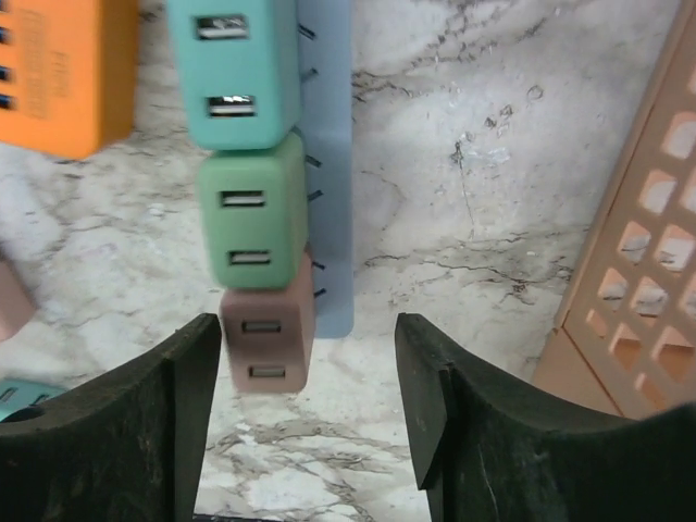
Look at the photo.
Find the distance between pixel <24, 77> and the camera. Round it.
That's 6 in.
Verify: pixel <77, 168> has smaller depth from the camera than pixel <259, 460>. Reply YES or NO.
YES
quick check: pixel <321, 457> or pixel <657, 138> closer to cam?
I'd say pixel <657, 138>.
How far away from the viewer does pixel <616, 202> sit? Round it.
It's about 8 in away.
